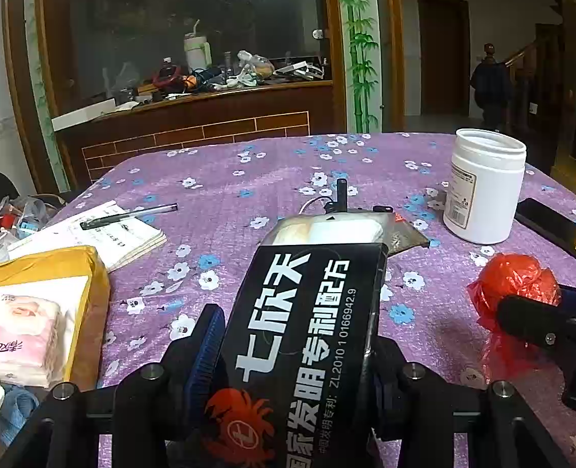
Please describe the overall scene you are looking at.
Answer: A black packet with white Chinese writing and a red crab picture is in front of you, over a table with a purple flowered cloth. Around it are a white cylindrical container, a pen on some papers, a crumpled red plastic bag and a yellow box with things inside. Behind the table, a wooden-framed opening has assorted items on its ledge.
What is the true 3D distance from the yellow box near [43, 259] to the pen near [113, 219]? No need to be exact. Spell it out.
Answer: fourteen centimetres
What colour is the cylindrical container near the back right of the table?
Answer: White
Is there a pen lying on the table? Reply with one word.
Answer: Yes
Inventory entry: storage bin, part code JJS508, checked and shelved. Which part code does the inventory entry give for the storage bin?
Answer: JJS508
Compute the depth of the black packet near [297, 302] in camera coordinates. No need to be exact. Spell it out.
Answer: nine centimetres
What's the camera's distance to the yellow box near [43, 259]? No need to be exact. Spell it out.
Answer: twenty-four centimetres
